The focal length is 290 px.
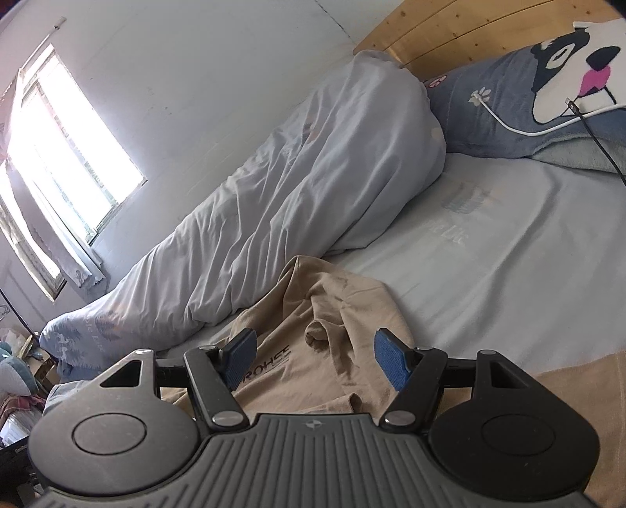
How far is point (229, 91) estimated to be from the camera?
106.3cm

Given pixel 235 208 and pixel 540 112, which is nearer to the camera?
pixel 540 112

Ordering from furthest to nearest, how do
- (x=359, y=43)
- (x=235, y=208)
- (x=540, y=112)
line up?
1. (x=359, y=43)
2. (x=235, y=208)
3. (x=540, y=112)

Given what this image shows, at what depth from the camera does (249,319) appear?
43.6cm

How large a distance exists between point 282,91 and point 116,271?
114.7 cm

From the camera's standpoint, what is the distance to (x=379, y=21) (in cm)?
82.1

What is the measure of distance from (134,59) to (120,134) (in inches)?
14.93

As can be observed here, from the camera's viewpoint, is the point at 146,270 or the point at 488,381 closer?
the point at 488,381

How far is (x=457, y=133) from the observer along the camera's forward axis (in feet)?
1.703

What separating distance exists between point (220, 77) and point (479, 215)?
1.192 m

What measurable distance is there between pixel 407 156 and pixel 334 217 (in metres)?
0.165

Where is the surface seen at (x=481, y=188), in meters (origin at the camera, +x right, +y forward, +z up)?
(0.260, 0.389, 0.118)

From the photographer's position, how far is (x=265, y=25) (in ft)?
3.220

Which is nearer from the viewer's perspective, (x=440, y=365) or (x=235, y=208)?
(x=440, y=365)

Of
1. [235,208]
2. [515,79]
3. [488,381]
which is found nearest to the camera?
[488,381]

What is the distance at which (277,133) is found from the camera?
0.863 m

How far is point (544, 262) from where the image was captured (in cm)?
21.0

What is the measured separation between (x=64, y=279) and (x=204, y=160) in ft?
3.400

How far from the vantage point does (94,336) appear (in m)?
0.654

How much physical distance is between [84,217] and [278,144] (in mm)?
1151

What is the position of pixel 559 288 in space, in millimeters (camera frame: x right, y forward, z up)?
(208, 181, -20)

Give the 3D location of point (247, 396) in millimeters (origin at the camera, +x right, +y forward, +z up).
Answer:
(-84, 341, -168)

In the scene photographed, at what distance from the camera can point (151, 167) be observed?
43.47 inches
